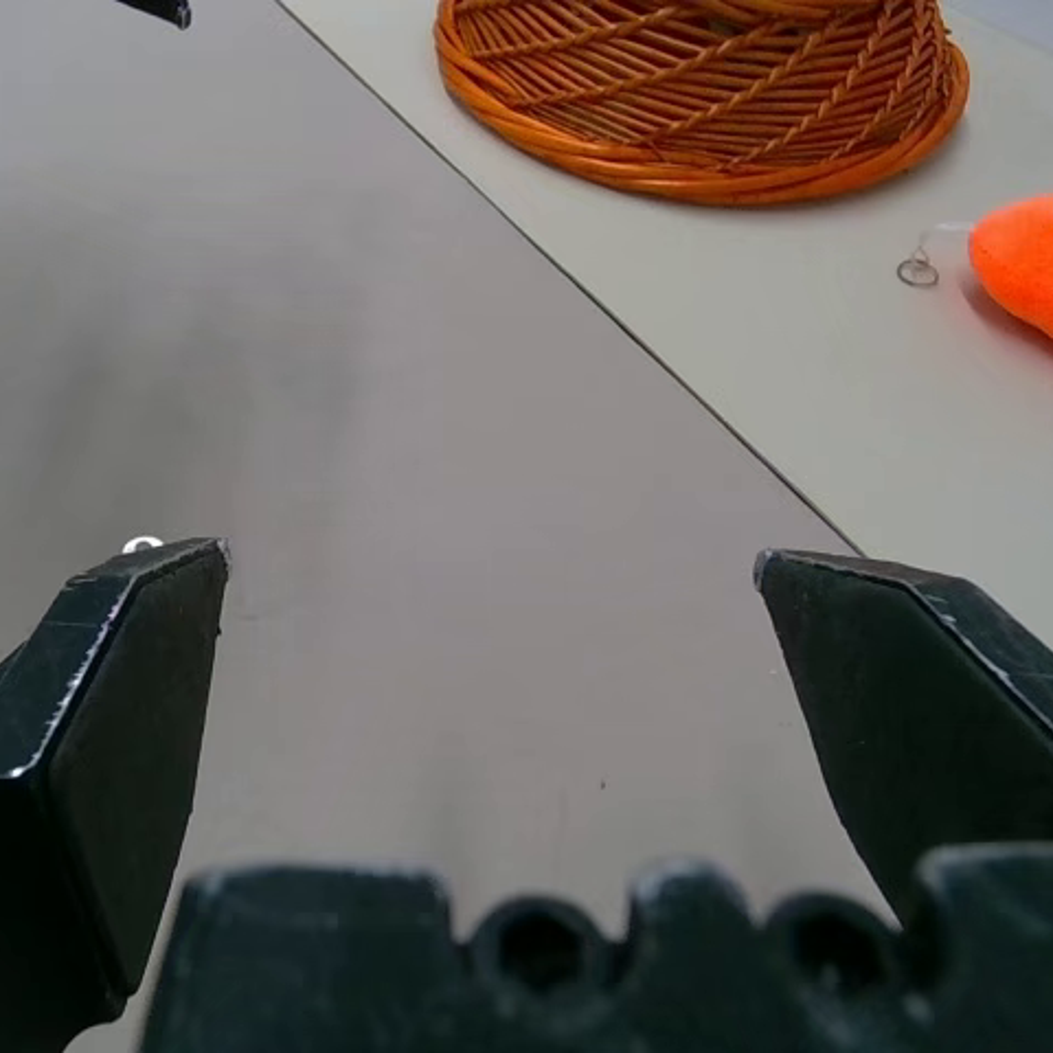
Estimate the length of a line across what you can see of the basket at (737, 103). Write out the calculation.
True span: about 24.9 cm
Edge pixels: (461, 103), (964, 103)
Span in pixels = 964 - 461 = 503 px
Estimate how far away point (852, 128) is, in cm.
39.5
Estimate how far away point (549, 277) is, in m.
0.364
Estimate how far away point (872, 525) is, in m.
0.287
